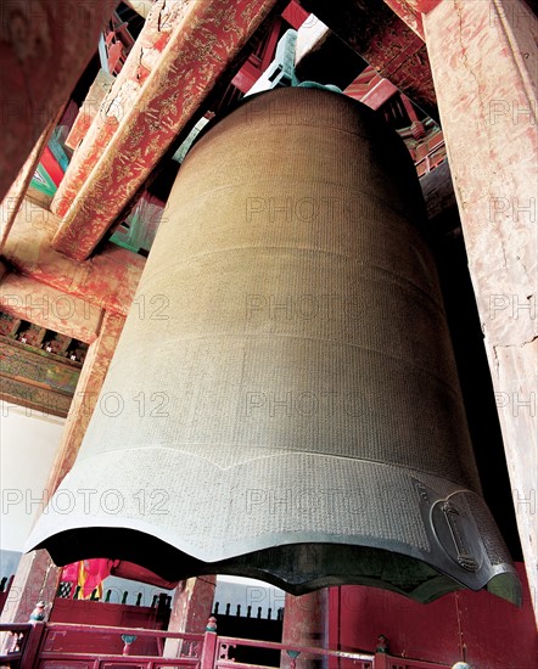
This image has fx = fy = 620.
Comparing the bell lip at (234, 565) and point (370, 443), the more distant object is the bell lip at (234, 565).
The camera is separated from point (296, 138) by 451 cm.
distance from the bell lip at (234, 565) to point (296, 138) is roughly 305 cm
Along the camera's viewing axis, point (192, 338) is 365 cm out.
The scene depth at point (380, 307) is 376 cm.
Measured point to point, point (380, 307) and point (370, 443) are 91 cm apart.
